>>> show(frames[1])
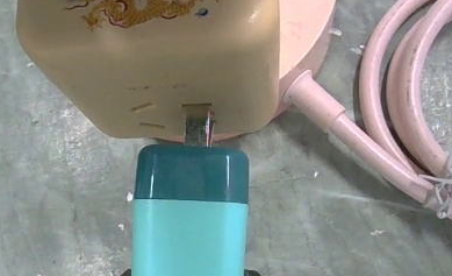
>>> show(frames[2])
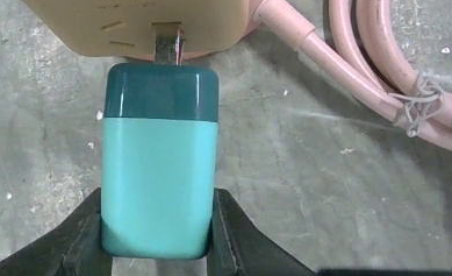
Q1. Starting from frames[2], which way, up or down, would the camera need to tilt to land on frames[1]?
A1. Up

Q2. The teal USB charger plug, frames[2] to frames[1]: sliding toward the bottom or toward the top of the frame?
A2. Toward the bottom

